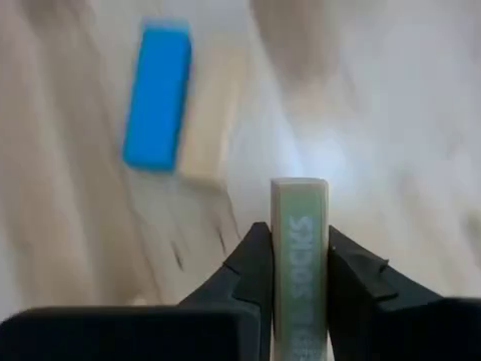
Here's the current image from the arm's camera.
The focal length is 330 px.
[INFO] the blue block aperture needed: 30 mm.
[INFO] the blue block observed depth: 184 mm.
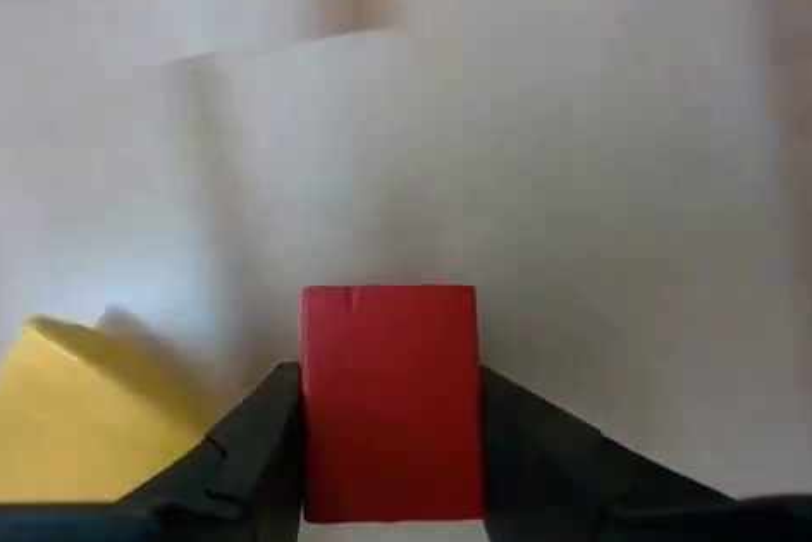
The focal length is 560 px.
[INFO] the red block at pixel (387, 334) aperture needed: 28 mm.
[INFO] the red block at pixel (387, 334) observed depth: 91 mm.
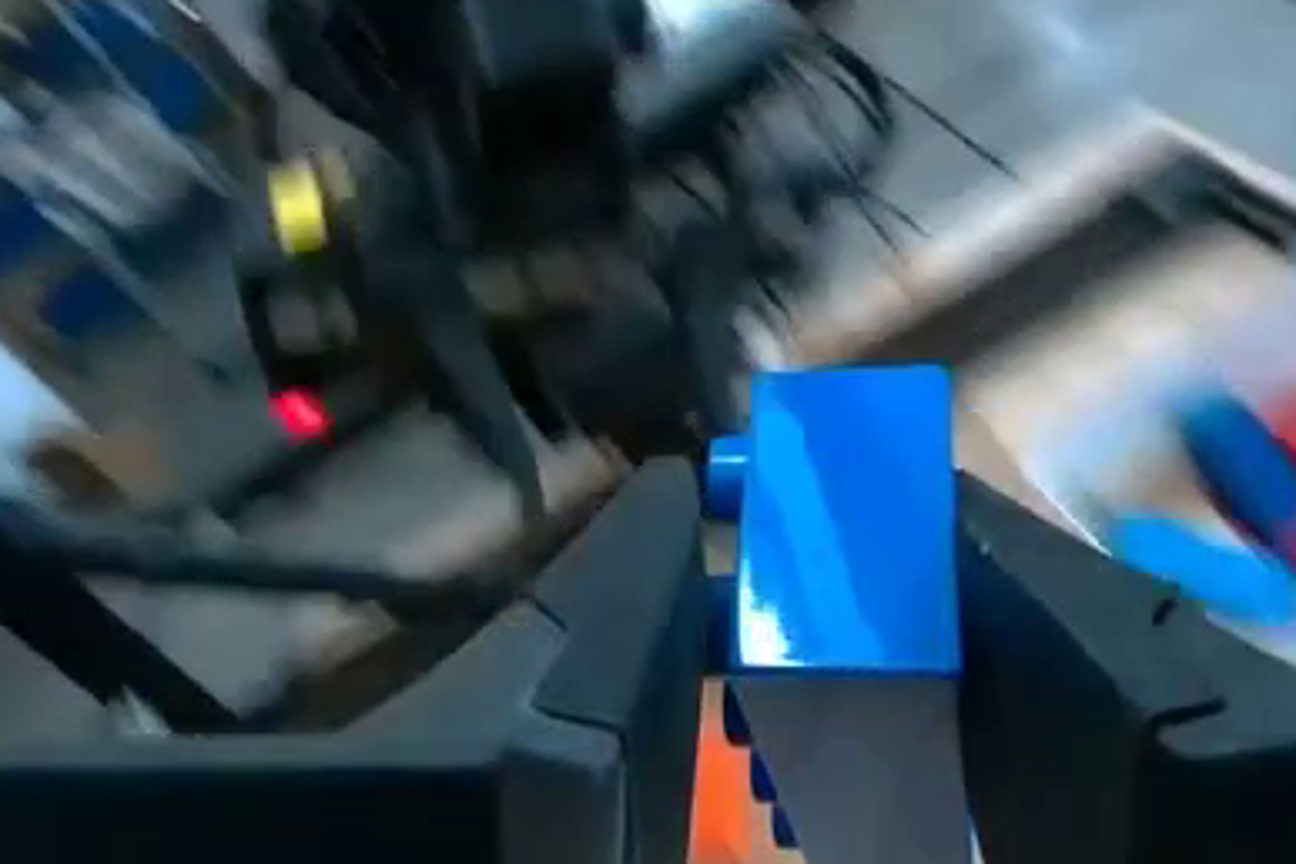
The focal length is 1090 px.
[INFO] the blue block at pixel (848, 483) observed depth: 99 mm.
